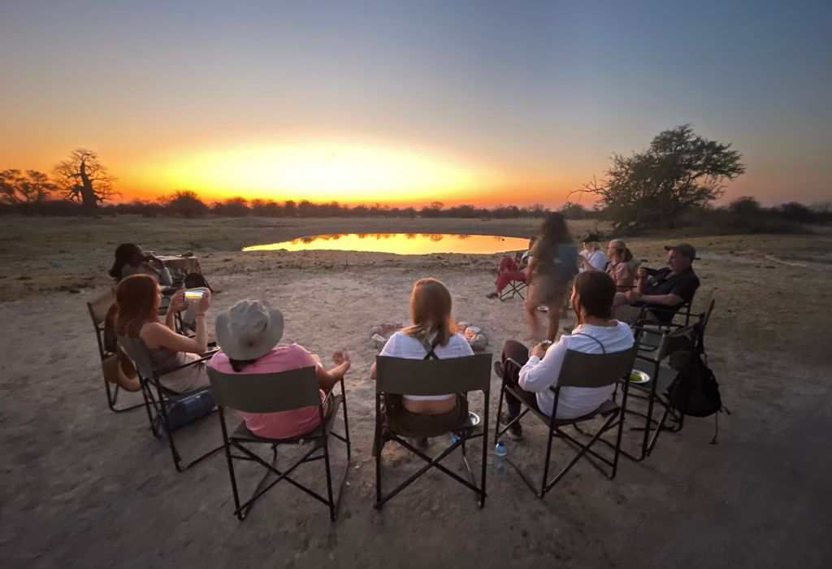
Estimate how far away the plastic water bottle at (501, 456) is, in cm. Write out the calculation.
Edge pixels: (500, 440), (500, 473)
Real size ≈ 26.8 cm
Size in pixels = 473 - 440 = 33 px
Focal length ≈ 350 px
Depth = focal length * real size / size in pixels = 350 * 26.8 / 33 = 284.2 cm
